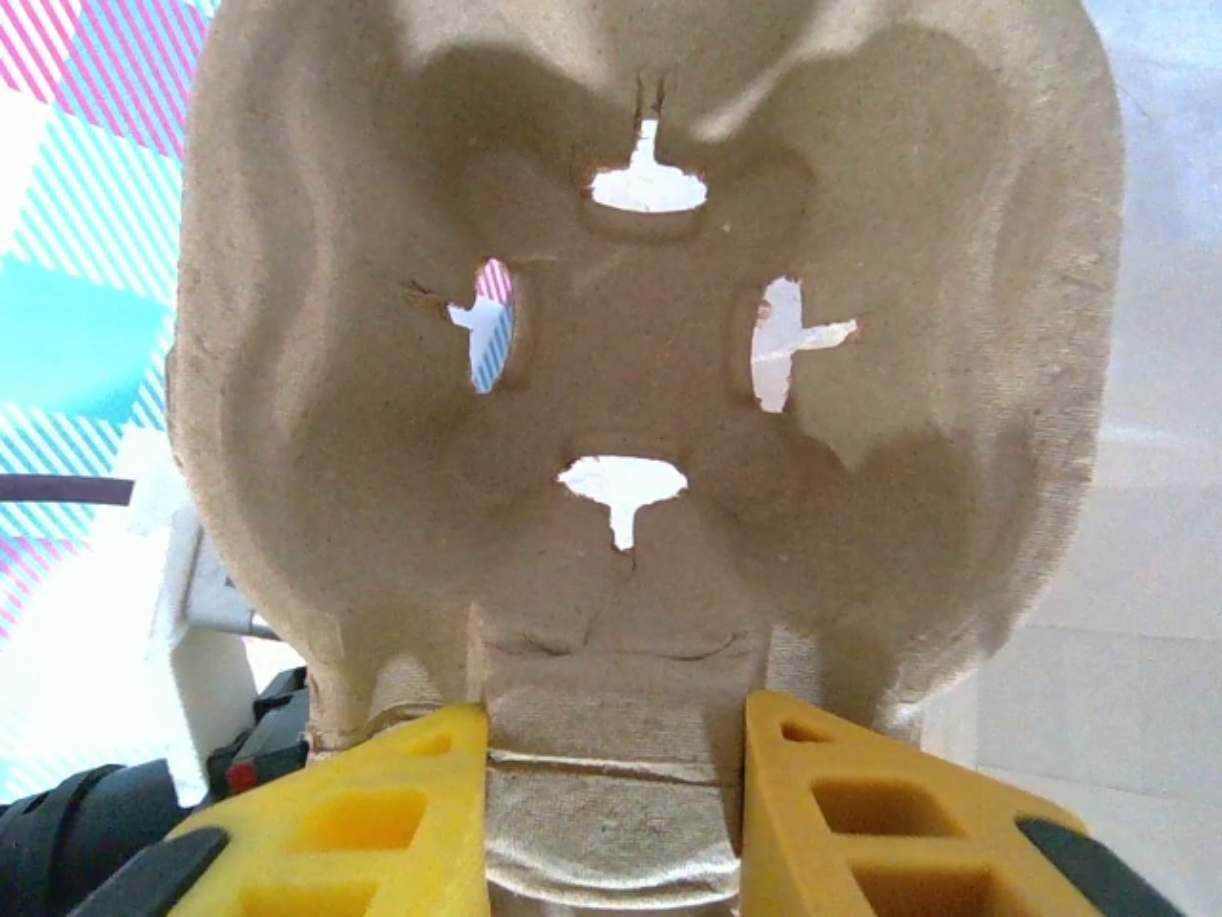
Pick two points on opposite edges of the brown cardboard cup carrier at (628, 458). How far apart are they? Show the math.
Real size ≈ 9.9 cm
Opposite edges: (180, 458), (1093, 458)
Size in pixels = 1093 - 180 = 913 px
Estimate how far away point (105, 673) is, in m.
0.53
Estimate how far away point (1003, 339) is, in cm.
8.3
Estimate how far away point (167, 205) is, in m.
0.46
